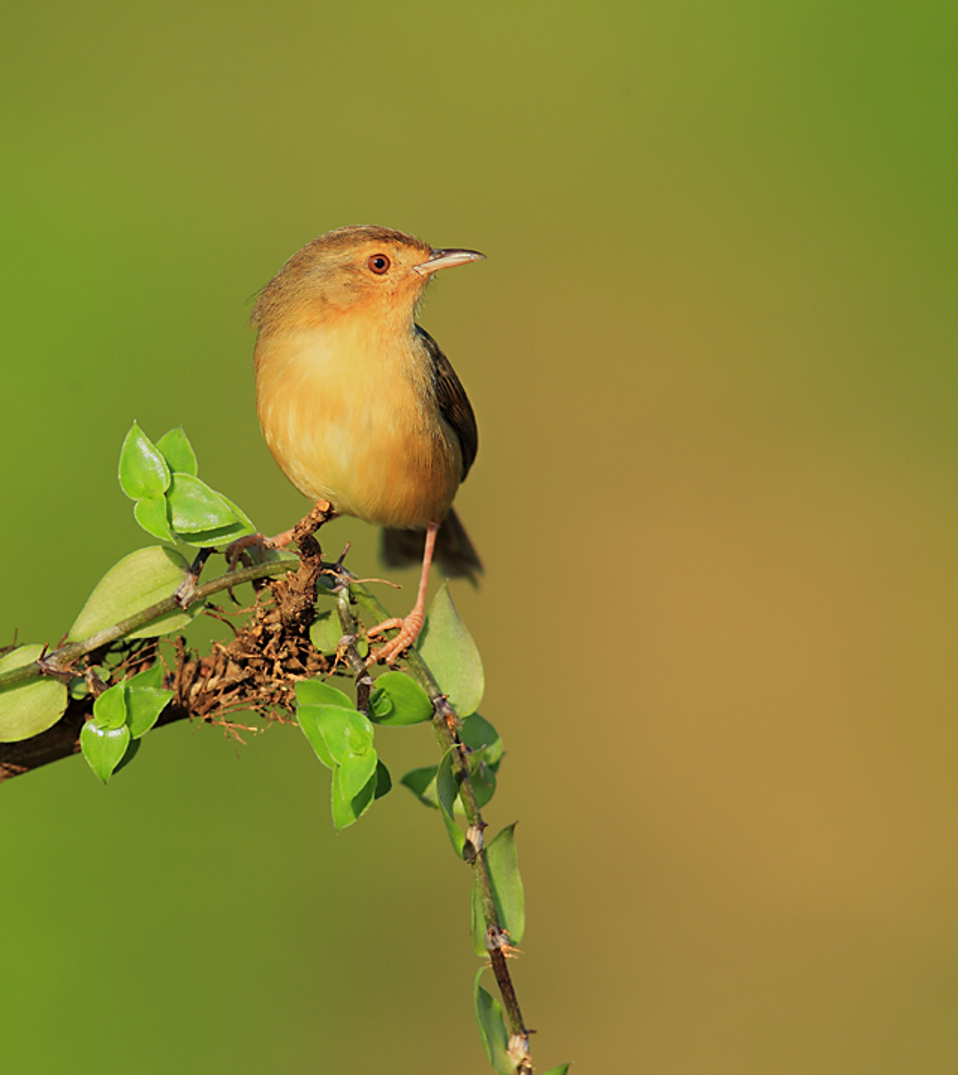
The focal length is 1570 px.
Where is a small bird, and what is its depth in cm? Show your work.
Pixel: (370, 397)
Edge pixels: (328, 232), (415, 640)
Size in pixels = √((415 - 328)² + (640 - 232)²) = 417 px
Physical size ≈ 5.7 cm
Distance = focal length · physical size / size in pixels = 1570 · 5.7 / 417 = 21.5 cm
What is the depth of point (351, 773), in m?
0.141
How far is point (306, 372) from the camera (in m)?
0.210
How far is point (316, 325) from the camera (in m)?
0.213
